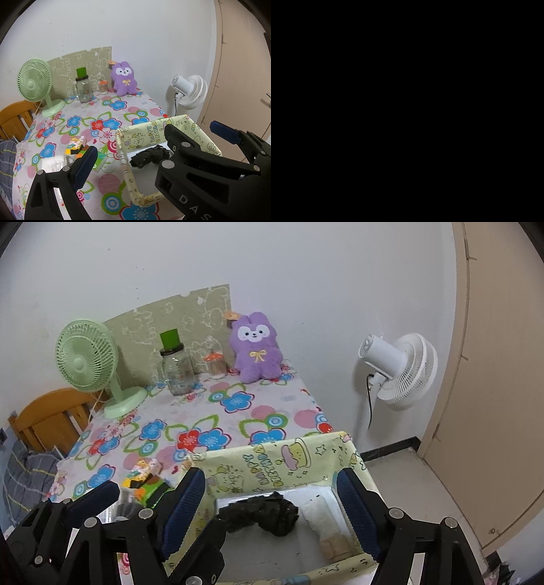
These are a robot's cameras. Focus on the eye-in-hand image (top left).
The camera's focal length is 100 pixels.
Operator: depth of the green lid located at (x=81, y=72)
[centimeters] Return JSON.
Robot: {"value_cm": 42.9}
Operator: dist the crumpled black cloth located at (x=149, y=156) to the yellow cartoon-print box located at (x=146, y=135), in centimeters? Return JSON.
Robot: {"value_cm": 5.1}
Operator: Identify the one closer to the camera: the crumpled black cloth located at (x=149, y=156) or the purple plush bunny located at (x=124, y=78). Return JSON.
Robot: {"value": "crumpled black cloth"}
